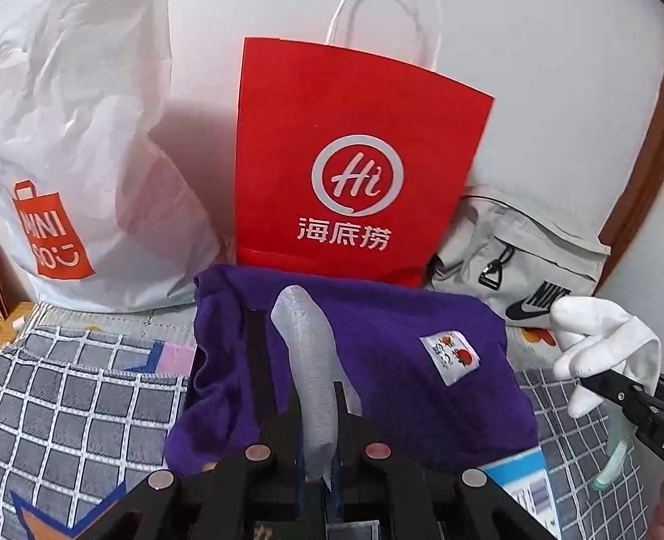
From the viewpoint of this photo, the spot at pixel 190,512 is five centimetres away.
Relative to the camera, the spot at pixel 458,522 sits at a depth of five centimetres.
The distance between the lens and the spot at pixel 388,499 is five centimetres.
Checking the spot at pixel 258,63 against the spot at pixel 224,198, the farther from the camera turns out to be the spot at pixel 224,198.
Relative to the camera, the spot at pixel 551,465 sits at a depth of twenty-four centimetres.
